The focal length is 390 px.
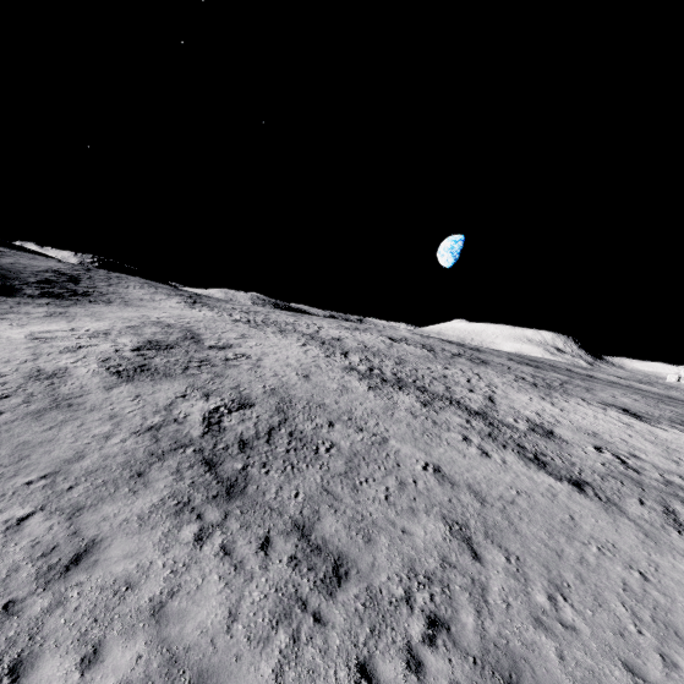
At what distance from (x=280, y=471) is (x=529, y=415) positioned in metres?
19.9

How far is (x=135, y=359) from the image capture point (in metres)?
23.0

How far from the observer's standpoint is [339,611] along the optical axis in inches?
331

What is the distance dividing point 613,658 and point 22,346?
28.1 metres

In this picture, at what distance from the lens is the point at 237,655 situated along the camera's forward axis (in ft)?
23.2

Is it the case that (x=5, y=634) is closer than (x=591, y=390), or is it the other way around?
(x=5, y=634)

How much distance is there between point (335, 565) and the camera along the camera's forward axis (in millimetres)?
9666

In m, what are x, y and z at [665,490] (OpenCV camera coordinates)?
(14.12, 6.54, 17.70)

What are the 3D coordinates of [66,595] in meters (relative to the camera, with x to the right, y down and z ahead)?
(-5.41, 4.98, 7.45)

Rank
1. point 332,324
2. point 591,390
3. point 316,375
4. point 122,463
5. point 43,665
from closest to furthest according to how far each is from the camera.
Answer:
point 43,665 < point 122,463 < point 316,375 < point 591,390 < point 332,324

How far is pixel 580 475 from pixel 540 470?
1.91m

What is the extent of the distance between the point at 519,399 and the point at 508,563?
22.6 metres

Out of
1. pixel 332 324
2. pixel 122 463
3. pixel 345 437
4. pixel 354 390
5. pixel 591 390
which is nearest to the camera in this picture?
pixel 122 463

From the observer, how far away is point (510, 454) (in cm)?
1894

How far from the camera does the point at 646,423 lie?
30256mm

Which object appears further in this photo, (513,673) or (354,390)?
(354,390)

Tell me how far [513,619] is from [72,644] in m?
9.04

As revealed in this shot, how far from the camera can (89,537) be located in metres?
8.93

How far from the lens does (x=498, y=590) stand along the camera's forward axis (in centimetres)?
994

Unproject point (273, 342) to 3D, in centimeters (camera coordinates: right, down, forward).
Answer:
(-682, 10, 3827)

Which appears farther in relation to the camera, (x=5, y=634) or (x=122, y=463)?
(x=122, y=463)

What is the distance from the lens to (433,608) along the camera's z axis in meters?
8.98

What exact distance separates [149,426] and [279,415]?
5751 mm
